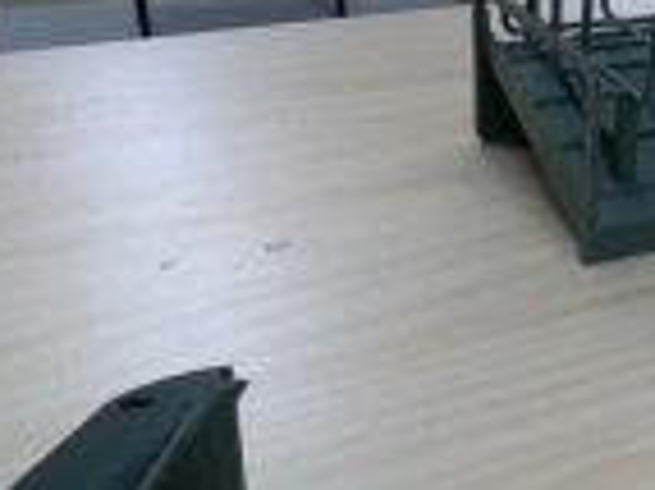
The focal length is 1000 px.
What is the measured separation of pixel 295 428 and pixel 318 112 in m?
0.194

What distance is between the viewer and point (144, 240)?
32.9 centimetres

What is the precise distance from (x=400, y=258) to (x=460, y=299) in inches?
1.12

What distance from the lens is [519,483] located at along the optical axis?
0.723 ft

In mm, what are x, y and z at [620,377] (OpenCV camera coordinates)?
(76, 34, 251)

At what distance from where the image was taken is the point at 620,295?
28.5 centimetres

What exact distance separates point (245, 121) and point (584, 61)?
0.151 m

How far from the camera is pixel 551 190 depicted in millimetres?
344

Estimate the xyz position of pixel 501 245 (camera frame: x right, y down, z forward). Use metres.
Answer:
(0.055, 0.000, 0.313)

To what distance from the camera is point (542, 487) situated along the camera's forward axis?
0.219 metres

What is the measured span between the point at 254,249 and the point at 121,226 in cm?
4.6

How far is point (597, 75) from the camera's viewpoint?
0.967ft

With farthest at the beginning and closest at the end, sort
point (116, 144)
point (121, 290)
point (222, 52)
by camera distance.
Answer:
point (222, 52) → point (116, 144) → point (121, 290)

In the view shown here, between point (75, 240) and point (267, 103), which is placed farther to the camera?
point (267, 103)

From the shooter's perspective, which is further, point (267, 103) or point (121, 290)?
point (267, 103)

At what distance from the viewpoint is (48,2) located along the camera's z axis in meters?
1.672

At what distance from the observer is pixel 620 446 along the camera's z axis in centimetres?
22.8

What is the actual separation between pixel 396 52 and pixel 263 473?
0.280 meters

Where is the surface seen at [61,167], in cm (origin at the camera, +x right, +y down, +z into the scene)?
(-8.9, -2.6, 37.7)

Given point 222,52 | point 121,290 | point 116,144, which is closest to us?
point 121,290

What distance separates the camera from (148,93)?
434 mm

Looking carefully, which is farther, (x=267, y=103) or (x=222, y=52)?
(x=222, y=52)

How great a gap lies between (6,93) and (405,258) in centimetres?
20.5
